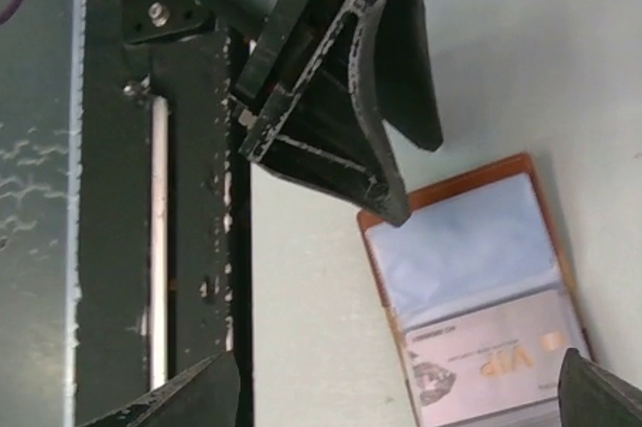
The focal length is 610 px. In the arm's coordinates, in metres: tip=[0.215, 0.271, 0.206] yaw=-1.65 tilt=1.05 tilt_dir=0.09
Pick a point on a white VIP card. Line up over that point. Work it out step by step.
White VIP card: at (487, 355)
Going straight down, the gripper lands at: (491, 375)
Offset right in the picture ≈ -0.002 m
Offset up in the picture ≈ 0.010 m
Picture right, in the arm's axes = (cos(yaw), sin(yaw)) = (cos(-1.65), sin(-1.65)) = (-0.079, -0.997)
Picture up, in the arm's axes = (-sin(yaw), cos(yaw)) = (0.997, -0.079)
Move = offset right × picture right + offset up × picture up = -0.002 × (-0.079, -0.997) + 0.010 × (0.997, -0.079) = (0.010, 0.001) m
Target = tip + move = (0.215, 0.271) + (0.010, 0.001) = (0.225, 0.272) m
Length of the move = √(0.010² + 0.001²) = 0.010 m
Lined up already (within 0.02 m)? 0.010 < 0.02, so yes
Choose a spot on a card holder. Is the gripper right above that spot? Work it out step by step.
Card holder: at (470, 265)
Going straight down, the gripper lands at: (491, 375)
Offset right in the picture ≈ -0.012 m
Offset up in the picture ≈ 0.060 m
Picture right, in the arm's axes = (cos(yaw), sin(yaw)) = (cos(-1.65), sin(-1.65)) = (-0.079, -0.997)
Picture up, in the arm's axes = (-sin(yaw), cos(yaw)) = (0.997, -0.079)
Move = offset right × picture right + offset up × picture up = -0.012 × (-0.079, -0.997) + 0.060 × (0.997, -0.079) = (0.061, 0.007) m
Target = tip + move = (0.215, 0.271) + (0.061, 0.007) = (0.276, 0.278) m
Length of the move = √(0.061² + 0.007²) = 0.061 m
Lined up (within 0.02 m)? 0.061 ≥ 0.02, so no
